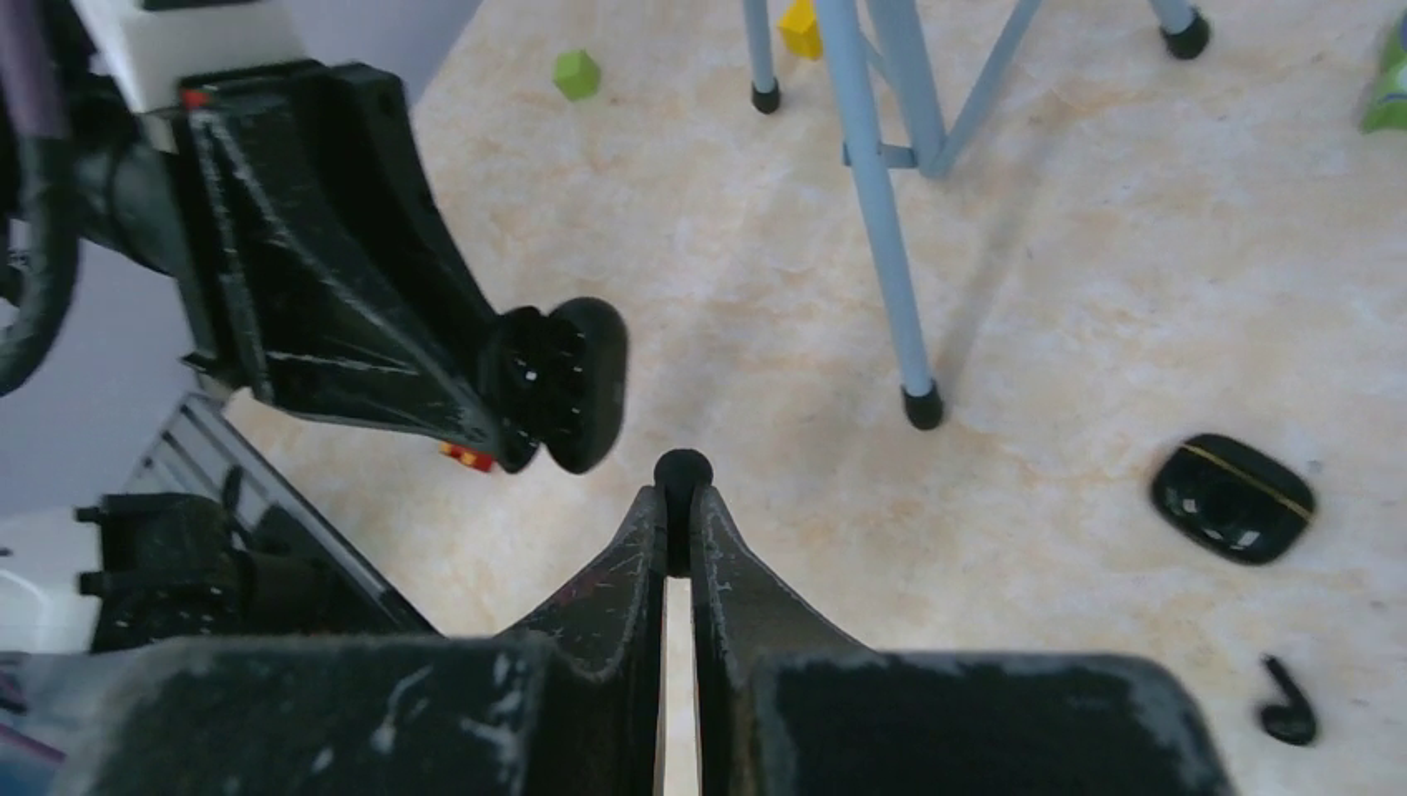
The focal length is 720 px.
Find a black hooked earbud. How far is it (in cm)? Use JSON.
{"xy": [1286, 720], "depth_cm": 26.5}
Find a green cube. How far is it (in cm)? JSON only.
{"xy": [578, 73], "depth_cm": 55.7}
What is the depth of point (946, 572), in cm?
34.3
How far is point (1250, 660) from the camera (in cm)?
28.3
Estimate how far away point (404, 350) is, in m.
0.226
